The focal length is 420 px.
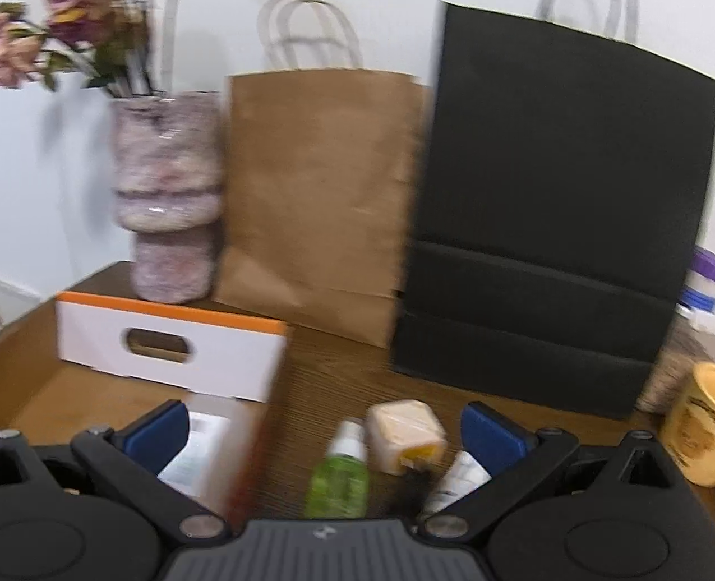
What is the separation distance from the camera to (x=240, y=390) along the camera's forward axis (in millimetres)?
324

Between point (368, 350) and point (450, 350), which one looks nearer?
point (450, 350)

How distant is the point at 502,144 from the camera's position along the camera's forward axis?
11.88 inches

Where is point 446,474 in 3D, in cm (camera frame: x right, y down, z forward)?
(6.4, 12.9, 27.1)

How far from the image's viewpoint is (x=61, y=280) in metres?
0.685

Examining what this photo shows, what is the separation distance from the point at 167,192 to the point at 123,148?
0.072m

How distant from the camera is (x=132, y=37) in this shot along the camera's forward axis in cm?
31.9

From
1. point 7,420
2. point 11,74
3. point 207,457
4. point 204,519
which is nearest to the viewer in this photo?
point 204,519

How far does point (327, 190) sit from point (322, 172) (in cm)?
1.9

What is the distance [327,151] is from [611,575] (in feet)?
1.294

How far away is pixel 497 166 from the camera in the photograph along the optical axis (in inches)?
12.15

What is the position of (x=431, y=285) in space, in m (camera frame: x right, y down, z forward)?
(0.064, -0.004, 0.356)

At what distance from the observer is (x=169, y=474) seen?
7.00 inches

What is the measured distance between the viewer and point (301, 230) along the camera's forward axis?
0.418 metres

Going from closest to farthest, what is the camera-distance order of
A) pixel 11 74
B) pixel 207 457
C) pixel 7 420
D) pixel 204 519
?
pixel 204 519 → pixel 207 457 → pixel 7 420 → pixel 11 74

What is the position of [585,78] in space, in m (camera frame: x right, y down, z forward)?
(0.182, -0.167, 0.263)

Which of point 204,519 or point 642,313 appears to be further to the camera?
point 642,313

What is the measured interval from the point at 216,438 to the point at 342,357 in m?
0.210

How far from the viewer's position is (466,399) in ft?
1.200

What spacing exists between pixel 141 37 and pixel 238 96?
0.427ft

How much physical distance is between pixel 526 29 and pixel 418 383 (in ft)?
1.066

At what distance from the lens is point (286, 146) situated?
401 mm
